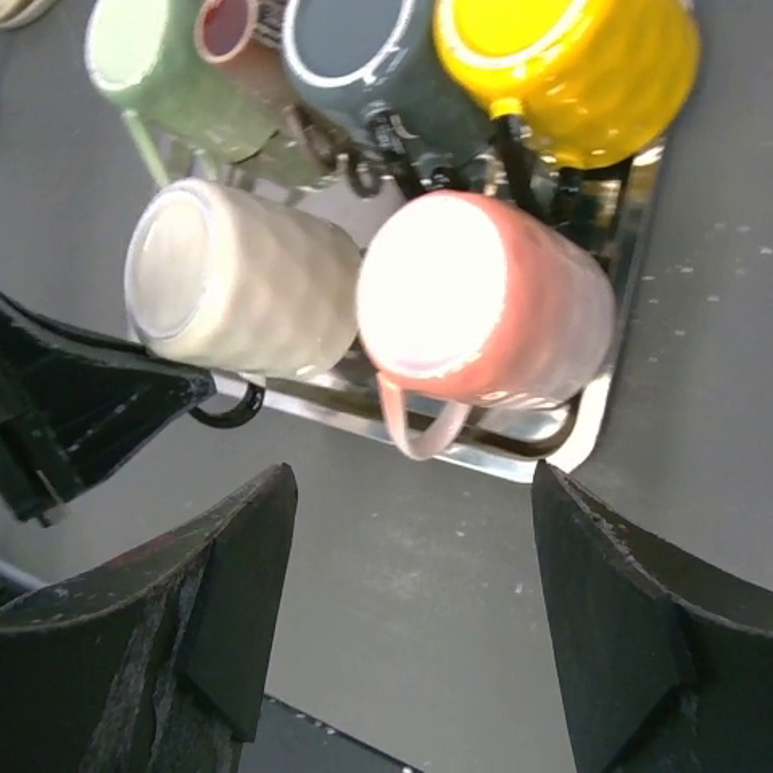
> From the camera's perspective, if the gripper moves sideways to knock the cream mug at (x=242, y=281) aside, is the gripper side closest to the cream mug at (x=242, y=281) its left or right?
Left.
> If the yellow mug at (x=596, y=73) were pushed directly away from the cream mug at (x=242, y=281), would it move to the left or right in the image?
Right.
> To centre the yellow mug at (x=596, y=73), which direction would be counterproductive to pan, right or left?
Left.
